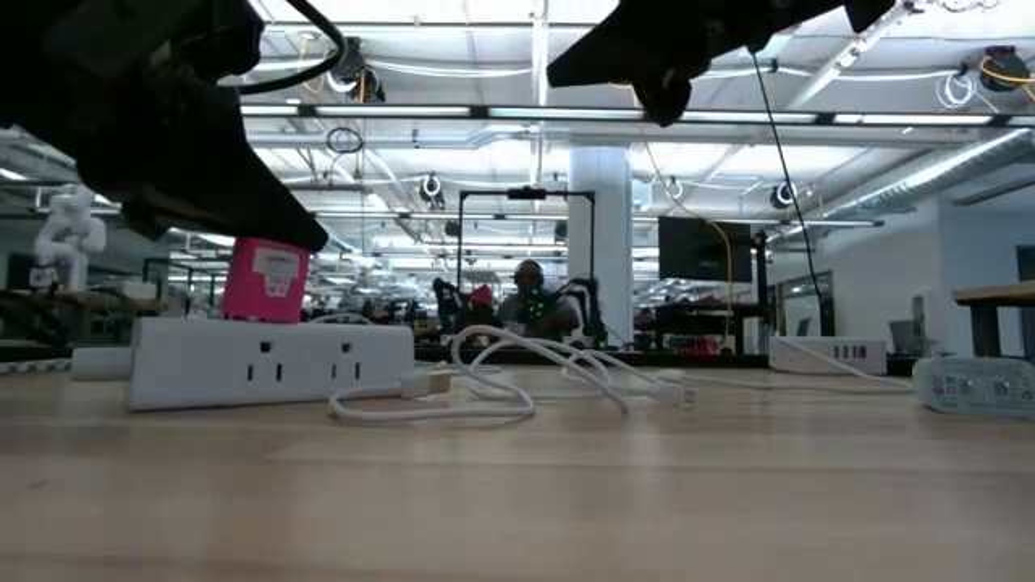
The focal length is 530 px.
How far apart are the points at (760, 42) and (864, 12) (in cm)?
6.5
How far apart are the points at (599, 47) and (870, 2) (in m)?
0.173
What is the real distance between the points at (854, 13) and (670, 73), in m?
0.120
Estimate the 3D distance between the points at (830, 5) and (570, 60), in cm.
16.8
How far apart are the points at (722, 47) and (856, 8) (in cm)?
9.6
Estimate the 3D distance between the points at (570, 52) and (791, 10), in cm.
13.8
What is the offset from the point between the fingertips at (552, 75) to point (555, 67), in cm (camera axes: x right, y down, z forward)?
0.2, -0.3, -0.5
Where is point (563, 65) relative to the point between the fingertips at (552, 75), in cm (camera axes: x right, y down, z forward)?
0.7, -0.3, -0.8
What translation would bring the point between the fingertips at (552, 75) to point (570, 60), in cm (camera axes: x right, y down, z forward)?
1.1, -0.6, -0.9
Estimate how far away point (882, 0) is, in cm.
32.3
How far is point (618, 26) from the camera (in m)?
0.334
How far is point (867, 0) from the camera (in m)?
0.334
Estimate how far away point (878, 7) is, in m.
0.327
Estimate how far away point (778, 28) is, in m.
0.340
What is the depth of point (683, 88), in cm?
39.6
